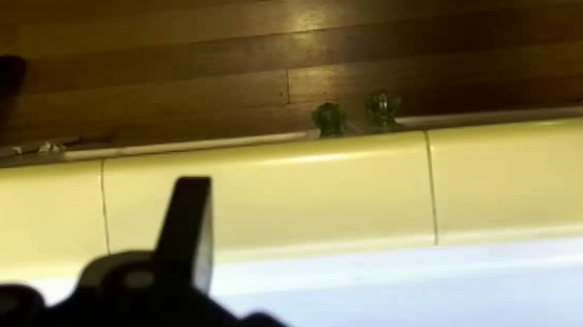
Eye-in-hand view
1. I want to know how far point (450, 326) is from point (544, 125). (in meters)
0.23
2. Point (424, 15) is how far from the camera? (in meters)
1.26
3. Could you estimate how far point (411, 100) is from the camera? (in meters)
1.27
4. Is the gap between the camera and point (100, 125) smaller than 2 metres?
yes
